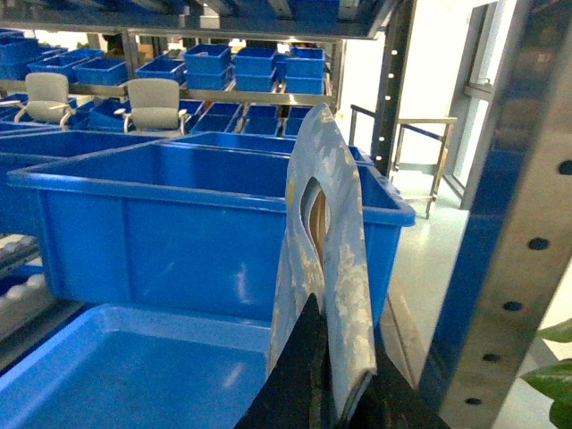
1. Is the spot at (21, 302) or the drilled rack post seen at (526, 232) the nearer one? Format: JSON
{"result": "drilled rack post seen at (526, 232)"}
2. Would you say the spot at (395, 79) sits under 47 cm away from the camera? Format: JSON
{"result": false}
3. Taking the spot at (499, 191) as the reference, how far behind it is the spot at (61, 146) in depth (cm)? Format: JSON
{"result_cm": 77.4}
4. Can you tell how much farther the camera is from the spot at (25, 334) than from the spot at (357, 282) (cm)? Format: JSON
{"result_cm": 34.7}
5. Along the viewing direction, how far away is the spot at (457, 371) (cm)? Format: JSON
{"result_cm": 27.5}
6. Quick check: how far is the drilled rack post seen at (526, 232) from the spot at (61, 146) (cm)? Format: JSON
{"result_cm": 114.6}
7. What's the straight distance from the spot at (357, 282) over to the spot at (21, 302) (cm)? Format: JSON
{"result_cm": 53.2}
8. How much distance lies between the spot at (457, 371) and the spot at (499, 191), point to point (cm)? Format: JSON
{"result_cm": 14.2}
